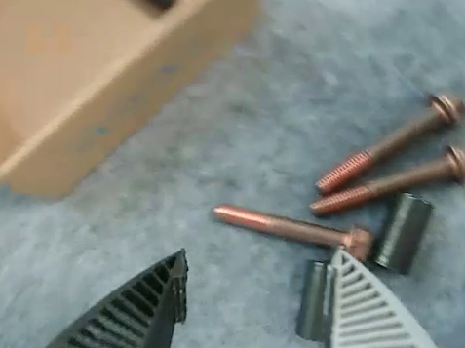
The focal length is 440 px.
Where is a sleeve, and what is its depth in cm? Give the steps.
Pixel: (314, 299)
Edges: (309, 340), (315, 261)
Span in the image = √((315 − 309)² + (340 − 261)²) = 79 px
Physical span ≈ 3.6 cm
Distance = focal length × physical span ÷ span in the image = 440 × 3.6 ÷ 79 = 20.1 cm
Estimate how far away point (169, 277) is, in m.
0.117
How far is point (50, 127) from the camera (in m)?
0.197
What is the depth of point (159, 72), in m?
0.215
